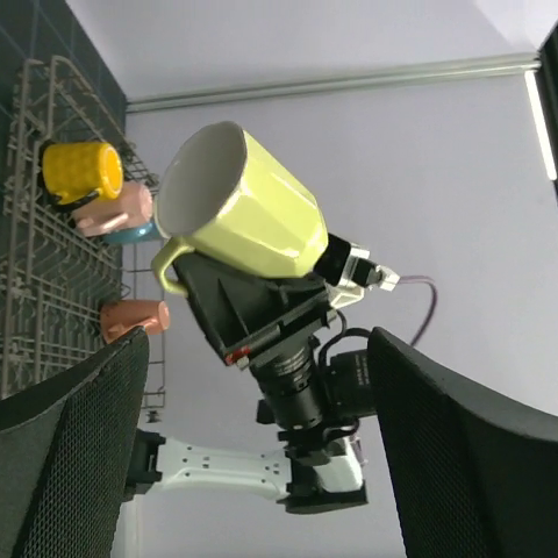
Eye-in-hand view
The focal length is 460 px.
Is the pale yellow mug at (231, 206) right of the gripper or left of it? Pretty sure it's left.
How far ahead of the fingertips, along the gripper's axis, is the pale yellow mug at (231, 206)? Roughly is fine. Still 12 centimeters.
